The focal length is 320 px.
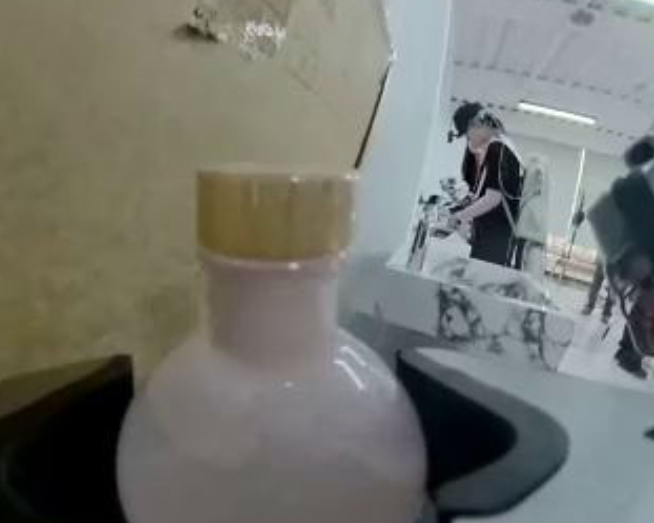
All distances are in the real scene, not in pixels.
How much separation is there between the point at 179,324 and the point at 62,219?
8.7 cm

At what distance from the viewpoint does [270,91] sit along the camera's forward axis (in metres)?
0.131

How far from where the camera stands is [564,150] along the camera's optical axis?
434.4 cm

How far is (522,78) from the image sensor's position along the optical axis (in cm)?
391.2

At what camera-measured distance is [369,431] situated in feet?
0.257

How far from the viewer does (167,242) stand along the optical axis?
113 millimetres

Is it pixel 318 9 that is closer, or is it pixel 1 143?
pixel 1 143

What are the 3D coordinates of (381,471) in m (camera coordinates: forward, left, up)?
(0.076, -0.015, -0.053)

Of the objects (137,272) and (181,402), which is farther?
(137,272)

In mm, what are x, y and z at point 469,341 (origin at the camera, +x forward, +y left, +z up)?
(735, -333, -190)

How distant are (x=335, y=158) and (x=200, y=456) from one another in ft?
0.812

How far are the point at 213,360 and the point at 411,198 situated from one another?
1.245 meters

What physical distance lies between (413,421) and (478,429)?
0.019 meters

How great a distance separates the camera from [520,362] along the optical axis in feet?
2.316

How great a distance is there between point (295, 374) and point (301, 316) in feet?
0.050

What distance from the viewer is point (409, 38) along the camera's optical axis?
1.082 meters

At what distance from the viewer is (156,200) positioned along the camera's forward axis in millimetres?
98

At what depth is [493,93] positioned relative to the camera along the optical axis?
449.1cm

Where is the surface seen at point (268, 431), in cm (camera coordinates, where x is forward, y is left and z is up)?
(7.1, 1.3, -4.0)

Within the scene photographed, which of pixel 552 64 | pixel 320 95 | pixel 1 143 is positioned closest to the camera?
pixel 1 143

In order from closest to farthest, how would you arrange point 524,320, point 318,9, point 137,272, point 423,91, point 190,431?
point 190,431 → point 137,272 → point 318,9 → point 524,320 → point 423,91

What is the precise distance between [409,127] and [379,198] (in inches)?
12.03
